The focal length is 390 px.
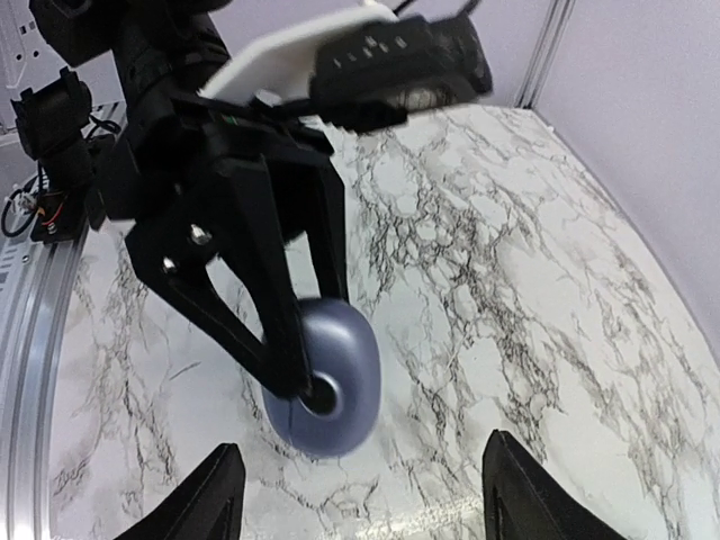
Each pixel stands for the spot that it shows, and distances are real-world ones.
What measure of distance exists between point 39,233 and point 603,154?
0.811 m

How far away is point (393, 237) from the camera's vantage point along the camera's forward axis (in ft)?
1.286

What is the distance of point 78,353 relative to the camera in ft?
0.888

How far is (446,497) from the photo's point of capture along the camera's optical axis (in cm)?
23.9

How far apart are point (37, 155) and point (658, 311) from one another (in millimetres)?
728

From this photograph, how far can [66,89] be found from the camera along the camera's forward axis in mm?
292

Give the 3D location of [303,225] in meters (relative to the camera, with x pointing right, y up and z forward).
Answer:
(-0.020, 0.017, 0.159)

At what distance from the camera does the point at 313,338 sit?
129 millimetres

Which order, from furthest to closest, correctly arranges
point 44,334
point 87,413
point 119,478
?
point 44,334
point 87,413
point 119,478

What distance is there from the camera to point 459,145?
0.521 m

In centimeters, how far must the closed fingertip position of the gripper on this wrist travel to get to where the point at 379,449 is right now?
18.5

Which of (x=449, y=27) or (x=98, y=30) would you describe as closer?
(x=449, y=27)

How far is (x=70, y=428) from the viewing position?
23.1 centimetres

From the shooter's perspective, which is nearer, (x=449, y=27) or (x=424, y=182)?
(x=449, y=27)

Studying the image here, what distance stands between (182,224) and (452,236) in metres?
0.327

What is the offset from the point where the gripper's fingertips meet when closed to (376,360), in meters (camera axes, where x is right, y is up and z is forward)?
(0.008, 0.018, 0.044)

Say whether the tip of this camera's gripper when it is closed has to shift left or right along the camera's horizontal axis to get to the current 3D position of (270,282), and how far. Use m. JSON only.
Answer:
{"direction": "left", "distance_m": 0.026}

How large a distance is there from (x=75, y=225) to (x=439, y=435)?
41.0 cm

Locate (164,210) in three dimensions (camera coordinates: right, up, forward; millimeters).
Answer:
(-64, 19, 122)

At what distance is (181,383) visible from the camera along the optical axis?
27.3 centimetres

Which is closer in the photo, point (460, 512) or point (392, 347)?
point (460, 512)

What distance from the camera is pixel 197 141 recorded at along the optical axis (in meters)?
0.115

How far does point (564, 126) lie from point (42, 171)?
0.819 meters

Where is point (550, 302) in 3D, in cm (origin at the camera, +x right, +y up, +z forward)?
(20.5, -3.5, 36.1)

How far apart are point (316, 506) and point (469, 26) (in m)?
0.274

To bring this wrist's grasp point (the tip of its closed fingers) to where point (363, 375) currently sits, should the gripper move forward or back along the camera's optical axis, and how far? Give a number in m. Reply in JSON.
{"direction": "forward", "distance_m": 0.037}

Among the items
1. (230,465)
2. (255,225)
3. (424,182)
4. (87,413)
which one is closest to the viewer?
(230,465)
